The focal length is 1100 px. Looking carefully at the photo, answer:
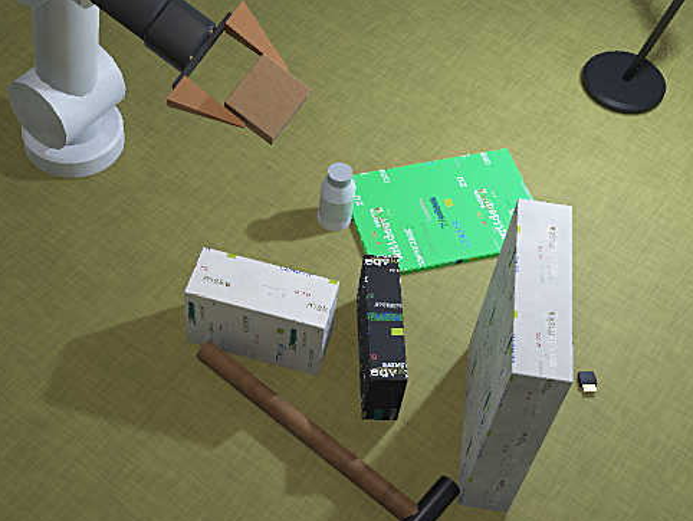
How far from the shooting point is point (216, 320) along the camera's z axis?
47.90 inches

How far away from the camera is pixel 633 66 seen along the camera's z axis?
5.079ft

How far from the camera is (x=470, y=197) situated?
4.691ft

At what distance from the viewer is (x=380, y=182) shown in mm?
1432

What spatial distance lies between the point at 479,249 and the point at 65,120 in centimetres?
53.1

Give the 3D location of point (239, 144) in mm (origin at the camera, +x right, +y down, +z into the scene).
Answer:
(-143, -154, 1462)

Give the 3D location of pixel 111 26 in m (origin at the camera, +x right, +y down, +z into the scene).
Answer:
(-0.338, -0.335, 1.578)

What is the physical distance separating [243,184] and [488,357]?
0.454m

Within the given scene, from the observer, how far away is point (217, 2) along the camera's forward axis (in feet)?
5.349

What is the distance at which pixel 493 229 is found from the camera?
4.596ft

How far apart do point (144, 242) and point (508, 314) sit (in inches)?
20.35

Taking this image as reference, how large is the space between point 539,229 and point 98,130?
62.4 cm

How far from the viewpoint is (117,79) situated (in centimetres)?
136.3

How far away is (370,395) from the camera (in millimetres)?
1183

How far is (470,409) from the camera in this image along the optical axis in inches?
46.77

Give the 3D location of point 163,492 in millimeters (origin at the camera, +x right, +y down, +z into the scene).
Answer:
(-194, 246, 1151)
